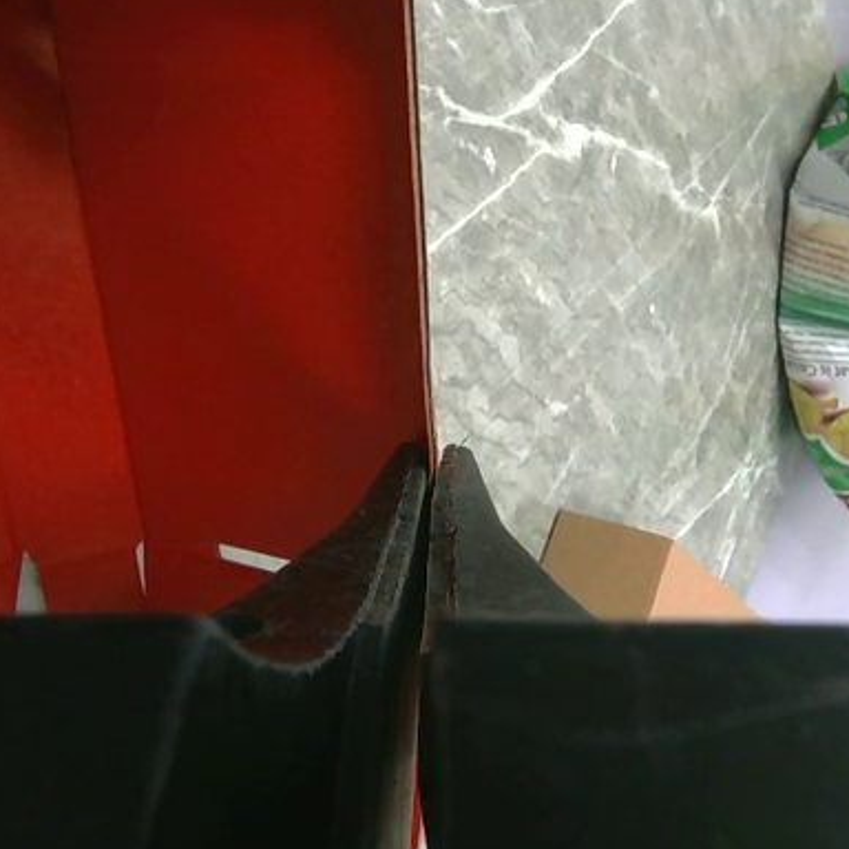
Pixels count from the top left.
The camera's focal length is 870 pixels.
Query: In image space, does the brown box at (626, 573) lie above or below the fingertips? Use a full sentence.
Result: In the picture, the brown box at (626, 573) is below the fingertips.
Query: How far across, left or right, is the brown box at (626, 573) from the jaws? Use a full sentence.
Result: To be in line with the brown box at (626, 573), the fingertips should slide 0.066 m to the right.
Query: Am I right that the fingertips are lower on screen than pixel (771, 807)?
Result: No.
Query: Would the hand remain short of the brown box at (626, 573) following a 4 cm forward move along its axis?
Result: Yes
